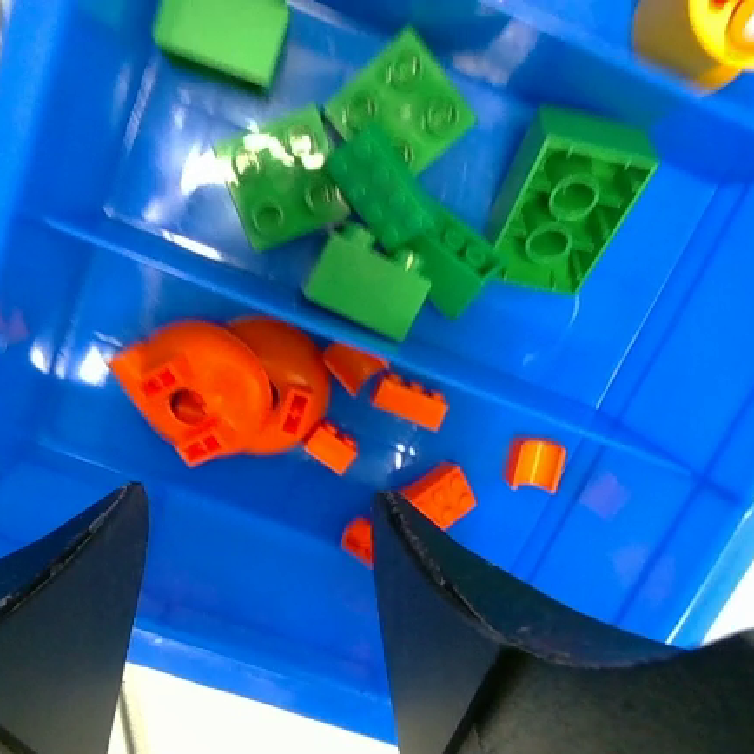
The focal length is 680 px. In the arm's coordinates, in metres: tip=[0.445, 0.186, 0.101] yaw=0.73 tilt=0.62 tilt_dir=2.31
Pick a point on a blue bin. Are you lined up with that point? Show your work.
Blue bin: pixel (681, 381)
Going straight down, the gripper lands at: (268, 418)
Gap right in the picture ≈ 0.122 m
Gap up in the picture ≈ 0.017 m
Picture right, in the arm's axes = (cos(yaw), sin(yaw)) = (cos(0.73), sin(0.73)) = (0.745, 0.667)
Picture up, in the arm's axes = (-sin(yaw), cos(yaw)) = (-0.667, 0.745)
Move = gap right × picture right + gap up × picture up = 0.122 × (0.745, 0.667) + 0.017 × (-0.667, 0.745) = (0.080, 0.094) m
Target = tip + move = (0.445, 0.186) + (0.080, 0.094) = (0.525, 0.280) m
Length of the move = √(0.080² + 0.094²) = 0.123 m
Lined up (within 0.02 m)? 0.123 ≥ 0.02, so no
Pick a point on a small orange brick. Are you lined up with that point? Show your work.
Small orange brick: pixel (330, 447)
Going straight down, the gripper lands at: (268, 418)
Gap right in the picture ≈ 0.021 m
Gap up in the picture ≈ -0.013 m
Picture right, in the arm's axes = (cos(yaw), sin(yaw)) = (cos(0.73), sin(0.73)) = (0.745, 0.667)
Picture up, in the arm's axes = (-sin(yaw), cos(yaw)) = (-0.667, 0.745)
Move = gap right × picture right + gap up × picture up = 0.021 × (0.745, 0.667) + (-0.013) × (-0.667, 0.745) = (0.024, 0.004) m
Target = tip + move = (0.445, 0.186) + (0.024, 0.004) = (0.469, 0.190) m
Length of the move = √(0.024² + 0.004²) = 0.024 m
Lined up (within 0.02 m)? 0.024 ≥ 0.02, so no
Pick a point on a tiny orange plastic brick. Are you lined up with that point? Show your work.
Tiny orange plastic brick: pixel (535, 461)
Going straight down, the gripper lands at: (268, 418)
Gap right in the picture ≈ 0.092 m
Gap up in the picture ≈ -0.018 m
Picture right, in the arm's axes = (cos(yaw), sin(yaw)) = (cos(0.73), sin(0.73)) = (0.745, 0.667)
Picture up, in the arm's axes = (-sin(yaw), cos(yaw)) = (-0.667, 0.745)
Move = gap right × picture right + gap up × picture up = 0.092 × (0.745, 0.667) + (-0.018) × (-0.667, 0.745) = (0.081, 0.048) m
Target = tip + move = (0.445, 0.186) + (0.081, 0.048) = (0.526, 0.234) m
Length of the move = √(0.081² + 0.048²) = 0.094 m
Lined up (within 0.02 m)? 0.094 ≥ 0.02, so no
